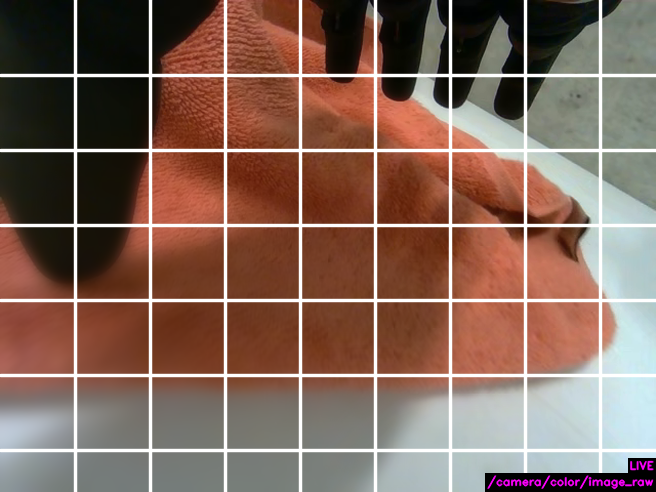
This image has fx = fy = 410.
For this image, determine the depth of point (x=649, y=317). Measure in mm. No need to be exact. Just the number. 251
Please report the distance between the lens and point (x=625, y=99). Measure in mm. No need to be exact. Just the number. 538
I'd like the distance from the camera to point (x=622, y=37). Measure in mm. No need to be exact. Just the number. 523
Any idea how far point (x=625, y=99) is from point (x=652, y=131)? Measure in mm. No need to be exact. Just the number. 54
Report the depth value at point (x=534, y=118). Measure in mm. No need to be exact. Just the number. 609
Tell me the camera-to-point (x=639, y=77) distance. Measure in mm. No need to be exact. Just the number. 524
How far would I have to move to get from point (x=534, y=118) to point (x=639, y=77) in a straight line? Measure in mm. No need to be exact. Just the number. 129
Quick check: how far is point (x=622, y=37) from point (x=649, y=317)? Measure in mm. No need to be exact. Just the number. 456
